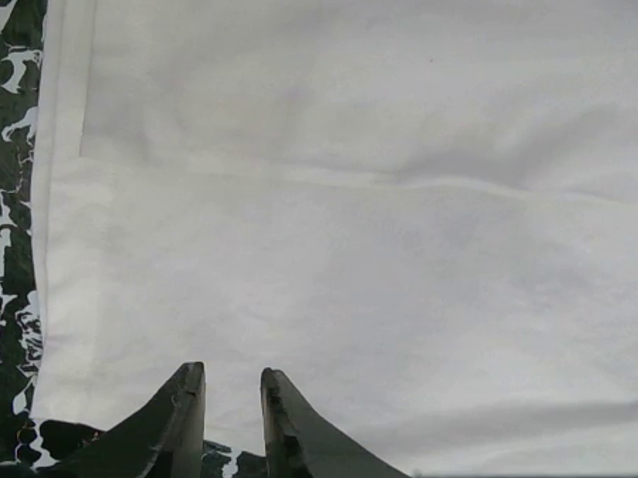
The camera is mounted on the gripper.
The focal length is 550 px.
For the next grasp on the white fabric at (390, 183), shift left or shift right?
right
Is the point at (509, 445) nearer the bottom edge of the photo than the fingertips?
yes
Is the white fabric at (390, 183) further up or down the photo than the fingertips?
up
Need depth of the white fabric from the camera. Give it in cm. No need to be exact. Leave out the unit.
21
